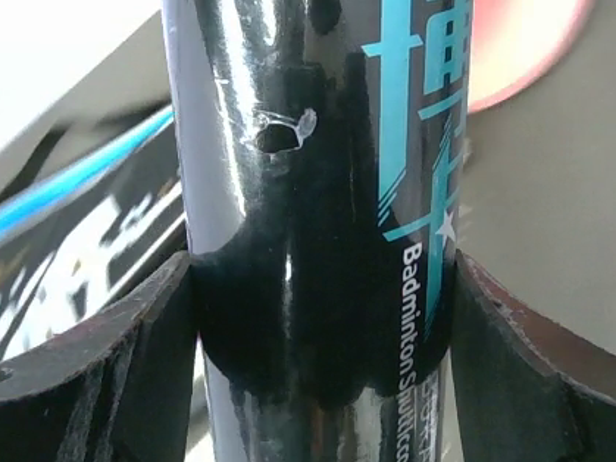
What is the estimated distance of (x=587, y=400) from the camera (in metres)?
0.063

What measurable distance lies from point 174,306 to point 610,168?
30.6 centimetres

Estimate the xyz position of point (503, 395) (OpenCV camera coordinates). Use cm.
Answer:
(2.9, 2.5, 8.6)

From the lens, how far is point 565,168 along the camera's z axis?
0.350 meters

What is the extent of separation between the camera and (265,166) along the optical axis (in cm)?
10.1

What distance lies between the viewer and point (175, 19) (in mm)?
101

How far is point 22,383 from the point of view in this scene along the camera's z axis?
74mm

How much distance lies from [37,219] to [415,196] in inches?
27.51

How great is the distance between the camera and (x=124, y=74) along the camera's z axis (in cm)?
69.7

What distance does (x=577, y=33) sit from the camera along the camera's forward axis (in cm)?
35.5

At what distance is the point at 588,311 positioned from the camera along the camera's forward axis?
330 millimetres

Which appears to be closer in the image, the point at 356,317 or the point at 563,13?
the point at 356,317

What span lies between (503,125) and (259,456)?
312 mm

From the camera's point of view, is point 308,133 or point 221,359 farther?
point 221,359

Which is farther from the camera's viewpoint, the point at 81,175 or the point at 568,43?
the point at 81,175

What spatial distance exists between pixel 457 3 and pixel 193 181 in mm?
60

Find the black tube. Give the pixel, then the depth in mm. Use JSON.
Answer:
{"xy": [318, 50], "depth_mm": 92}

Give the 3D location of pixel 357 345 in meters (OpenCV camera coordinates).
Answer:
(0.010, 0.022, 0.114)
